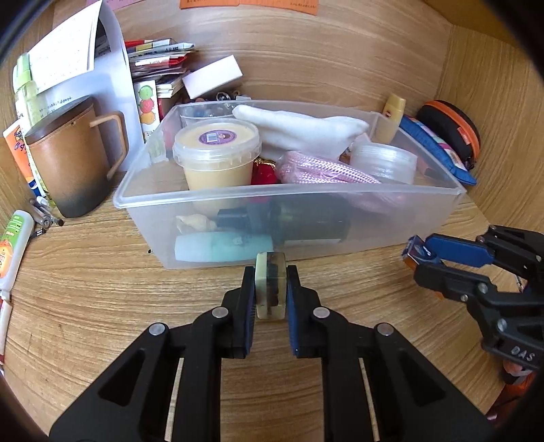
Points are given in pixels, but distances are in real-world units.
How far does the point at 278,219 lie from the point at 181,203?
2.02 inches

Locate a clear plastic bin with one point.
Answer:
(238, 197)

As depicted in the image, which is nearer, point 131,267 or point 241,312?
point 241,312

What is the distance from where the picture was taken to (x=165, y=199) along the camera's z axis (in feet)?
0.287

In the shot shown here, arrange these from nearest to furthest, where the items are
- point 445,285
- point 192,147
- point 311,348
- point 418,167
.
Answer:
point 311,348
point 445,285
point 192,147
point 418,167

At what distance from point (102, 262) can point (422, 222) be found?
0.282m

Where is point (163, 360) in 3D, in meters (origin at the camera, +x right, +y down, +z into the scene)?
(-0.038, 0.049, 0.053)

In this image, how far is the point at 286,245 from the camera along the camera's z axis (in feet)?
0.451

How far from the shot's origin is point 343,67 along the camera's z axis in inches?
10.84

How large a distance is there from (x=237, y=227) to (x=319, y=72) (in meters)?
0.318

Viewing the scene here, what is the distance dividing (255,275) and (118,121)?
0.189 metres

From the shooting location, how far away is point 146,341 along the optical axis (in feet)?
0.187

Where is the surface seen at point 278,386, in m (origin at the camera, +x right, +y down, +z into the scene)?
(0.004, 0.098, 0.094)

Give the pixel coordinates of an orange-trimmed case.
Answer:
(452, 133)

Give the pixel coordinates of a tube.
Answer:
(14, 245)

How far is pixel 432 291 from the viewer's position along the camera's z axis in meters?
0.141

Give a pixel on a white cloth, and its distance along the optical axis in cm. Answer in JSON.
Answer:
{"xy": [306, 131], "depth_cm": 14.9}

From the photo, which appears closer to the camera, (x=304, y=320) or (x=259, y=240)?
(x=304, y=320)

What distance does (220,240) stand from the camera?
12.0 cm

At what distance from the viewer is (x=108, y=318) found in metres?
0.104

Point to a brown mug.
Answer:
(71, 160)

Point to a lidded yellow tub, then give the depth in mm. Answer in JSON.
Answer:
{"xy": [216, 153], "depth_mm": 131}

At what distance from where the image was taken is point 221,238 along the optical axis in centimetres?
11.9
